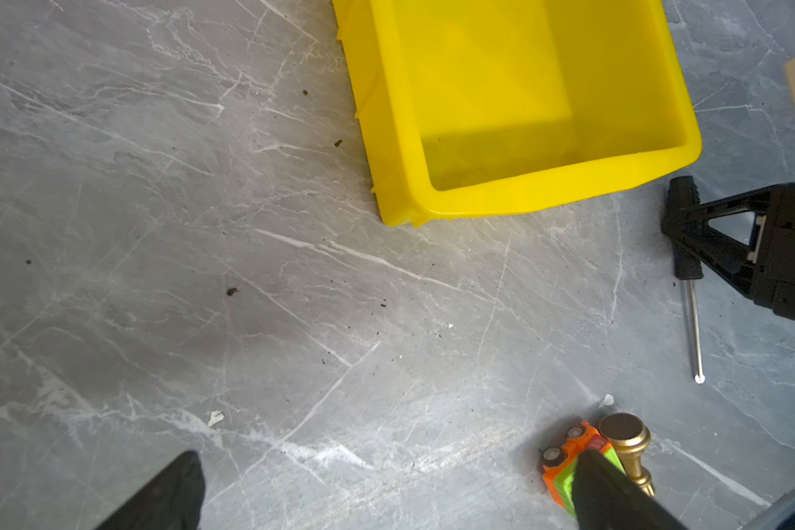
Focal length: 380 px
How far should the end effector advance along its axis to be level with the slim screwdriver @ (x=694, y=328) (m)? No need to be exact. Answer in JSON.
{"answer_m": 0.18}
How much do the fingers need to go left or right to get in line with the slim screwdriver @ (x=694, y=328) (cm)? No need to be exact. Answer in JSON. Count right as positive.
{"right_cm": 23}
